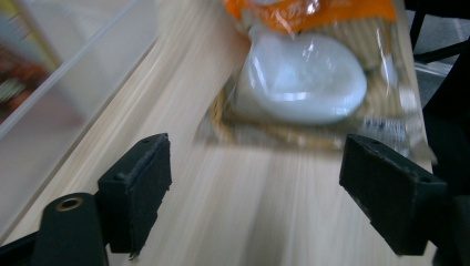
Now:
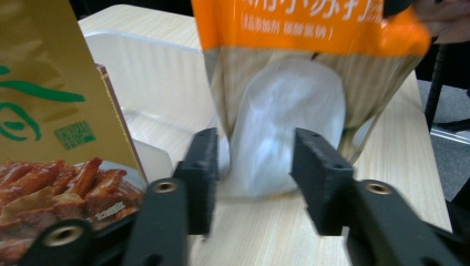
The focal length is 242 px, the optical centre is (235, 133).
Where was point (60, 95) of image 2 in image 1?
out of view
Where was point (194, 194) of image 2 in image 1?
on the gripper
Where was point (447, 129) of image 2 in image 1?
[420, 60]
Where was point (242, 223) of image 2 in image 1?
[190, 122]
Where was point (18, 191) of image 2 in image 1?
out of view
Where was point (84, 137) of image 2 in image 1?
out of view
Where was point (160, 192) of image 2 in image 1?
on the gripper
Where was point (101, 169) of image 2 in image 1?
out of view
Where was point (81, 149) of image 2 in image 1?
out of view
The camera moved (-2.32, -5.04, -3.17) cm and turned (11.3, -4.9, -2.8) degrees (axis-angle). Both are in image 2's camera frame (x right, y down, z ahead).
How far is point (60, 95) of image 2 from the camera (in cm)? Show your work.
In image 1: out of view, so can't triangulate
Estimated depth ≈ 10.5 cm
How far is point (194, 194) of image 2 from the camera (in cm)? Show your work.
In image 1: it moves with the camera, so can't triangulate
Estimated depth ≈ 7.7 cm
